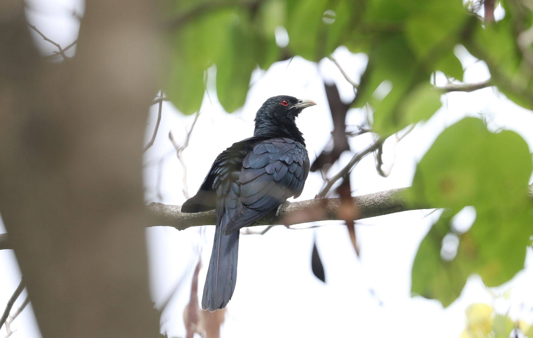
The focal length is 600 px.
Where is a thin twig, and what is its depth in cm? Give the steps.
Pixel: (181, 153)
Endpoints: (185, 197), (197, 112)
Apparent size = sqrt((197 - 185)^2 + (197 - 112)^2) = 86 px
True size ≈ 14.0 cm
Depth = focal length * true size / apparent size = 600 * 14.0 / 86 = 97.7 cm
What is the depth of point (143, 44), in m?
0.453
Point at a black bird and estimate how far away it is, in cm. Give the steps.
Pixel: (250, 188)
Endpoints: (202, 308), (293, 97)
Apparent size = sqrt((293 - 202)^2 + (308 - 97)^2) = 230 px
True size ≈ 42.3 cm
Depth = focal length * true size / apparent size = 600 * 42.3 / 230 = 110.3 cm
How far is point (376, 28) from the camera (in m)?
0.539
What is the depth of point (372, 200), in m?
0.832
